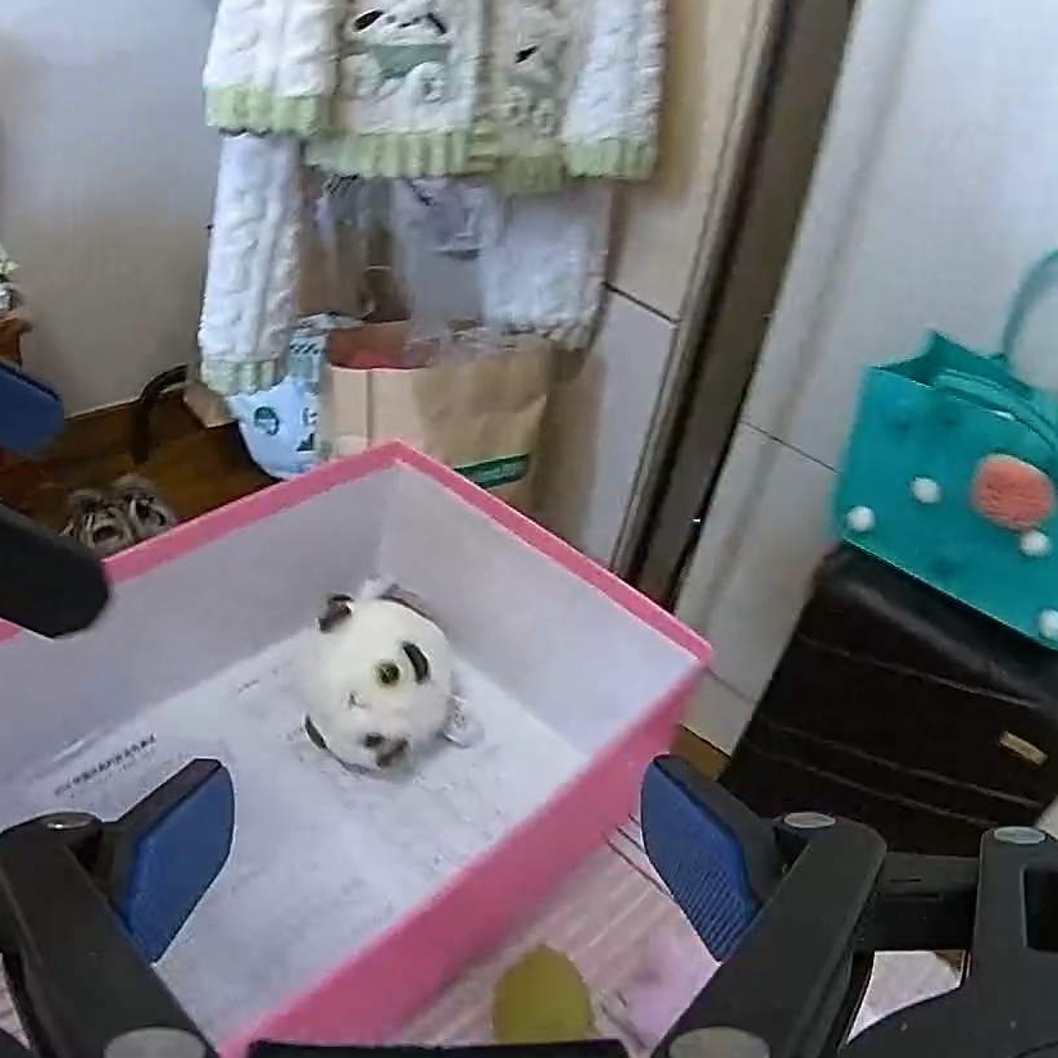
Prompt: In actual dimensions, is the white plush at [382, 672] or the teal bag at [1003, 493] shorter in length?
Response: white plush

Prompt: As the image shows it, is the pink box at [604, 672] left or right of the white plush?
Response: right

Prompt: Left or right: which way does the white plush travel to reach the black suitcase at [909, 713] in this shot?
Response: right

